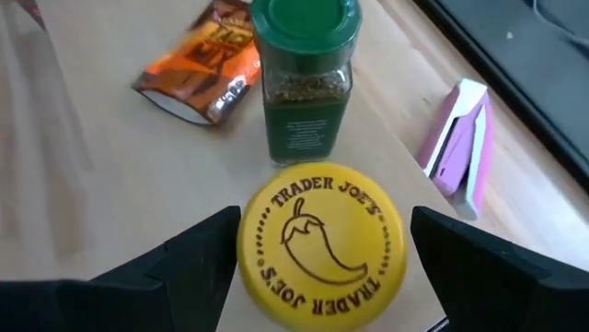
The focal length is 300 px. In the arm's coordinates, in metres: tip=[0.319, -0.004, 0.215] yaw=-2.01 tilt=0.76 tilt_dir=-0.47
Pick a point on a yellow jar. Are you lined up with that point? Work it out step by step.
Yellow jar: at (320, 243)
Going straight down, the gripper lands at: (328, 218)
Error right in the picture ~ -0.006 m
Error up in the picture ~ -0.013 m
Picture right, in the arm's axes = (cos(yaw), sin(yaw)) = (cos(-2.01), sin(-2.01)) = (-0.425, -0.905)
Picture up, in the arm's axes = (-sin(yaw), cos(yaw)) = (0.905, -0.425)
Move = error right * picture right + error up * picture up = -0.006 * (-0.425, -0.905) + (-0.013) * (0.905, -0.425) = (-0.009, 0.011) m
New position = tip + move = (0.319, -0.004) + (-0.009, 0.011) = (0.310, 0.007) m
Distance to move = sqrt((-0.009)**2 + 0.011**2) = 0.014 m
Lined up (within 0.02 m)? 0.014 < 0.02, so yes
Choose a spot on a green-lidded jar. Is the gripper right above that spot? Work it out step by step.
Green-lidded jar: at (306, 74)
Going straight down, the gripper lands at: (328, 218)
Error right in the picture ~ -0.008 m
Error up in the picture ~ 0.057 m
Picture right, in the arm's axes = (cos(yaw), sin(yaw)) = (cos(-2.01), sin(-2.01)) = (-0.425, -0.905)
Picture up, in the arm's axes = (-sin(yaw), cos(yaw)) = (0.905, -0.425)
Move = error right * picture right + error up * picture up = -0.008 * (-0.425, -0.905) + 0.057 * (0.905, -0.425) = (0.055, -0.017) m
New position = tip + move = (0.319, -0.004) + (0.055, -0.017) = (0.374, -0.021) m
Distance to move = sqrt(0.055**2 + (-0.017)**2) = 0.058 m
Lined up (within 0.02 m)? 0.058 >= 0.02, so no
